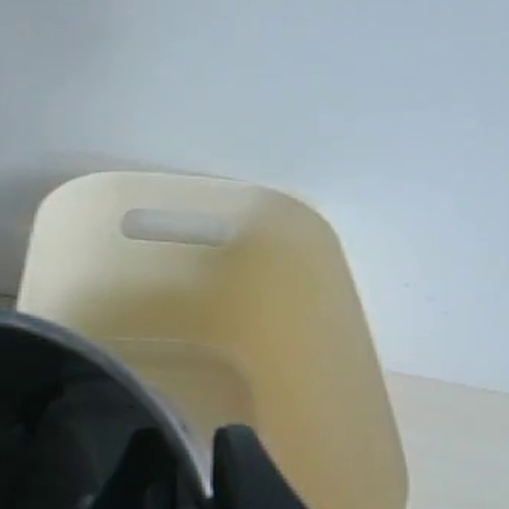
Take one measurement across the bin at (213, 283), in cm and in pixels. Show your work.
Actual size ~ 23.5 cm
Edge pixels: (67, 183), (397, 436)
Apparent size = sqrt((397 - 67)**2 + (436 - 183)**2) = 416 px
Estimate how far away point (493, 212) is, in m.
0.454
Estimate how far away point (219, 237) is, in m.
0.477
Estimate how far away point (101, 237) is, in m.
0.480
